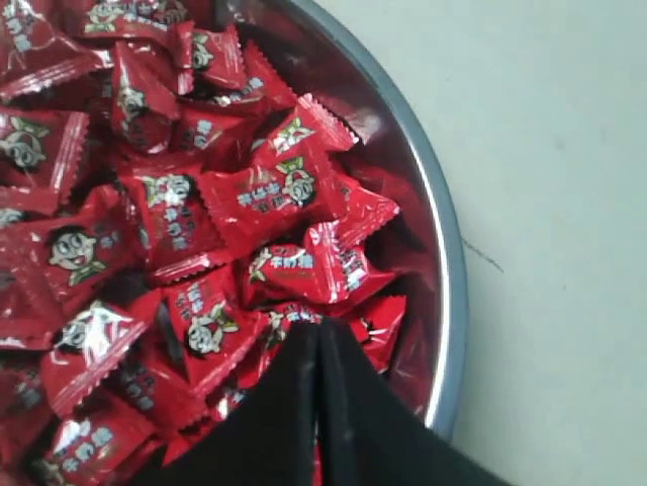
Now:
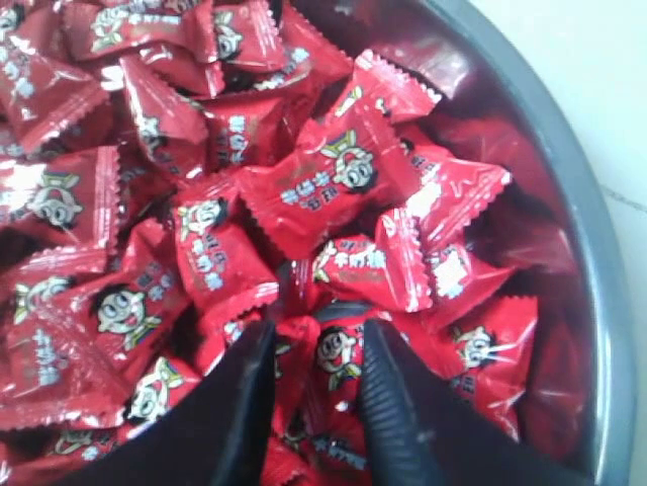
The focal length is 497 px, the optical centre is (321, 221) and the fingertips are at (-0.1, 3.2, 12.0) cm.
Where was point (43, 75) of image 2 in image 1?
[44, 37]
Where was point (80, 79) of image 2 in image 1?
[76, 49]
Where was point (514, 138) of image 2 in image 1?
[405, 183]
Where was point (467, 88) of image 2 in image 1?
[378, 139]
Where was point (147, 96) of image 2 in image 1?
[135, 75]
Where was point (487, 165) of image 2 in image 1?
[385, 198]
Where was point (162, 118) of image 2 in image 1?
[147, 94]
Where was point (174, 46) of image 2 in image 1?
[159, 46]
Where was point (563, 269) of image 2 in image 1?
[426, 277]
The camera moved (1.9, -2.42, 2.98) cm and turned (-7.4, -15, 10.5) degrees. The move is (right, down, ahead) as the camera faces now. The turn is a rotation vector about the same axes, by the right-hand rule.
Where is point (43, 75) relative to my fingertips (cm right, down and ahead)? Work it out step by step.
Same point in image 1: (44, 37)
Lens distortion: small
Corrected for the turn = (44, 37) rotated by (7.4, 15, -10.5) degrees = (155, 26)
Parallax in x = 155 - 43 = 112 px
Pixels from centre = 155 - 321 = -166 px
Depth = (focal length × move right - pixels from centre × move ahead) / parallax = (497 × 1.9 - (-166) × 2.98) / 112 = (944.3 - (-494.68)) / 112 = 1438.98 / 112 = 12.8 cm
Right of the camera = (x - centre x) × depth / focal length = (43 - 321) × 12.8 / 497 = -7.2 cm
Down from the camera = (y - centre y) × depth / focal length = (75 - 221) × 12.8 / 497 = -3.8 cm
Offset = (right, down, depth) - fingertips = (-7.2, -3.8, 12.8) - (-0.1, 3.2, 12.0) = (-7.1, -7.0, 0.8) cm
Between the fingers? no
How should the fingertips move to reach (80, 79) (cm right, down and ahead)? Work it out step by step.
Same point in image 1: (76, 49)
Lens distortion: small
Corrected for the turn = (76, 49) rotated by (7.4, 15, -10.5) degrees = (184, 29)
Parallax in x = 184 - 80 = 104 px
Pixels from centre = 184 - 321 = -137 px
Depth = (focal length × move right - pixels from centre × move ahead) / parallax = (497 × 1.9 - (-137) × 2.98) / 104 = (944.3 - (-408.26)) / 104 = 1352.56 / 104 = 13.0 cm
Right of the camera = (x - centre x) × depth / focal length = (80 - 321) × 13.0 / 497 = -6.3 cm
Down from the camera = (y - centre y) × depth / focal length = (79 - 221) × 13.0 / 497 = -3.7 cm
Offset = (right, down, depth) - fingertips = (-6.3, -3.7, 13.0) - (-0.1, 3.2, 12.0) = (-6.2, -6.9, 1.0) cm
Between the fingers? no
